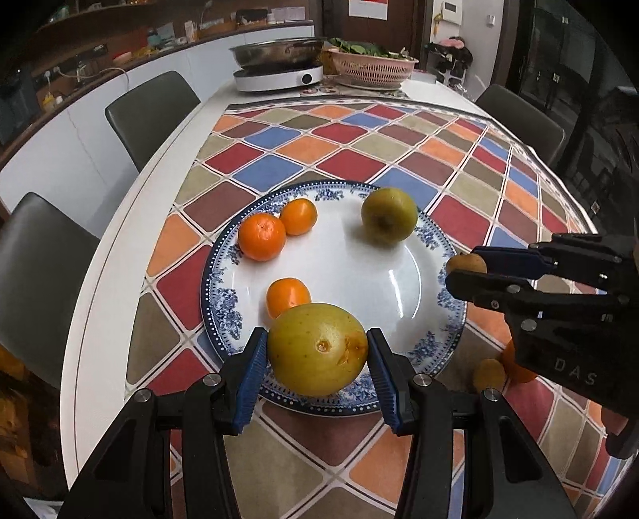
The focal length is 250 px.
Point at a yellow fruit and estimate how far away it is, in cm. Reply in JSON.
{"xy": [318, 346], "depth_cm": 9.3}
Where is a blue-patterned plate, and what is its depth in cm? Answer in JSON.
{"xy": [393, 289], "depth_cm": 19.0}
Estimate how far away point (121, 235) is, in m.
0.241
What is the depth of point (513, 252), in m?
0.112
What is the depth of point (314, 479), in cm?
11.6
